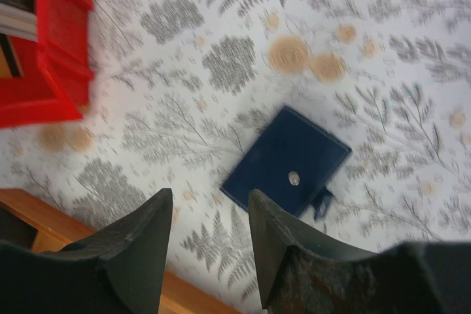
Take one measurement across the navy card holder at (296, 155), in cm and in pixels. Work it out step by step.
Actual span ≈ 8.9 cm
Edge pixels: (252, 145), (330, 202)
Span in pixels = √((330 − 252)² + (202 − 145)²) = 97 px
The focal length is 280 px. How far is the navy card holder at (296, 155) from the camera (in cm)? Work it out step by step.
Distance from the camera = focal length × actual span ÷ span in pixels = 280 × 8.9 ÷ 97 = 25.7 cm
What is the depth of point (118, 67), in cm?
33.0
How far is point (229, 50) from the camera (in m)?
0.30
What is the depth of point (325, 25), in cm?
28.2
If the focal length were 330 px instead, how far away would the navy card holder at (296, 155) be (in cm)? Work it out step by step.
Distance from the camera = focal length × actual span ÷ span in pixels = 330 × 8.9 ÷ 97 = 30.3 cm
